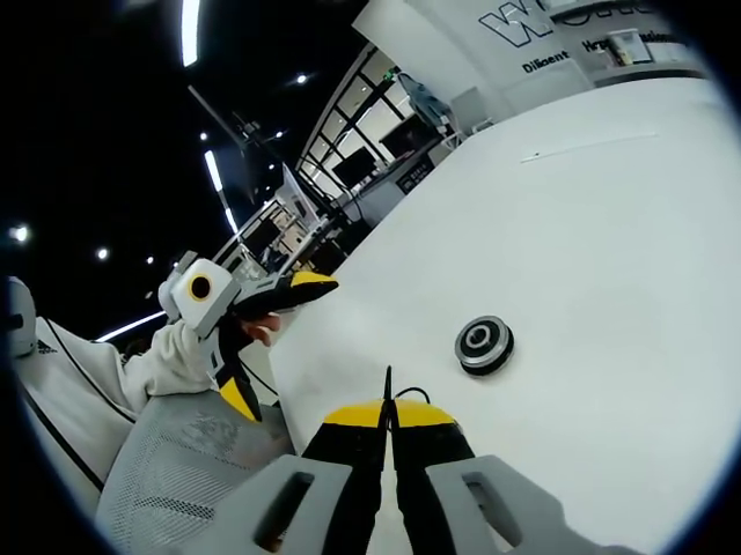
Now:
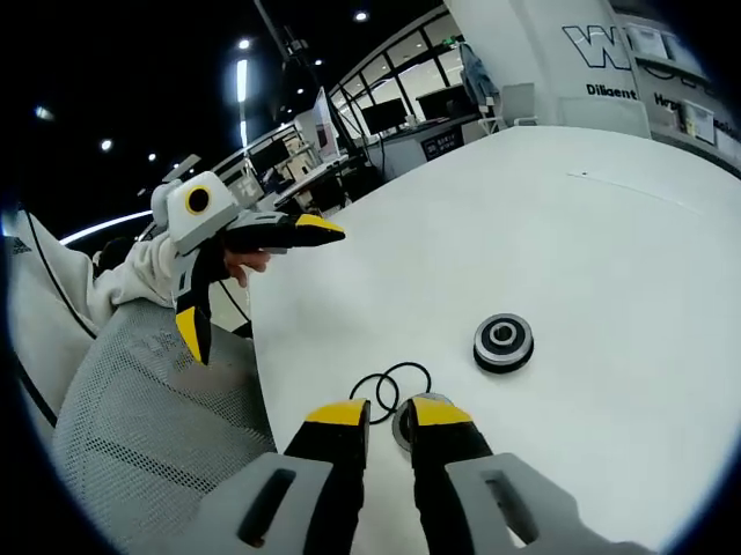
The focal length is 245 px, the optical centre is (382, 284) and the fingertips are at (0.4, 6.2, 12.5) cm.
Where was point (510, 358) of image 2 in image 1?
[488, 357]
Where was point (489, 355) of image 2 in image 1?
[470, 360]
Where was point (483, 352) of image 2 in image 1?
[464, 358]
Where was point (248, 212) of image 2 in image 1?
[248, 282]
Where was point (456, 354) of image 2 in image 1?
[446, 367]
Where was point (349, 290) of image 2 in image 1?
[353, 336]
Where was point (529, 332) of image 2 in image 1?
[504, 327]
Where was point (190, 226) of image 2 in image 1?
[201, 311]
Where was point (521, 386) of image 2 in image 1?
[506, 383]
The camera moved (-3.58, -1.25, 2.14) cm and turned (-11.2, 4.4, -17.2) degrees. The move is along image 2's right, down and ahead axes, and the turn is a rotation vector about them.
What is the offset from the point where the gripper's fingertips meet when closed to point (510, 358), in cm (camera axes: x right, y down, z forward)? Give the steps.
Same point in image 1: (488, 357)
Lens distortion: too large to triangulate
Estimated depth ≈ 13.4 cm
Right of the camera ≈ 8.0 cm
Down from the camera ≈ 4.6 cm
From the fingertips = (right, down, depth) − fingertips = (8.0, 4.6, 13.4) − (0.4, 6.2, 12.5) = (7.6, -1.6, 0.9) cm
Between the fingers? no
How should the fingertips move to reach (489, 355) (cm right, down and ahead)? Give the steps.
Same point in image 1: (470, 360)
Lens distortion: too large to triangulate
Estimated depth ≈ 14.3 cm
Right of the camera ≈ 6.9 cm
Down from the camera ≈ 4.6 cm
From the fingertips = (right, down, depth) − fingertips = (6.9, 4.6, 14.3) − (0.4, 6.2, 12.5) = (6.5, -1.6, 1.8) cm
Between the fingers? no
